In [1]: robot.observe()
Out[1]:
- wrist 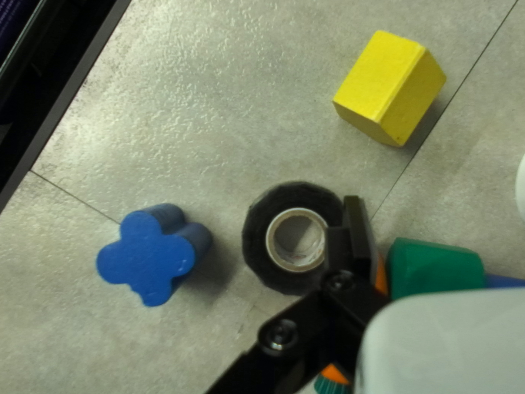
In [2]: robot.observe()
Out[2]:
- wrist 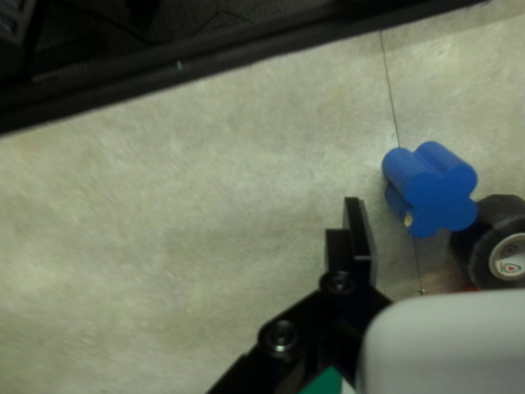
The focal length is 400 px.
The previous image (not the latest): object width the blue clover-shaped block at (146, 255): 3.6 cm
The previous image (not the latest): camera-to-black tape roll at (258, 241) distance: 19.0 cm
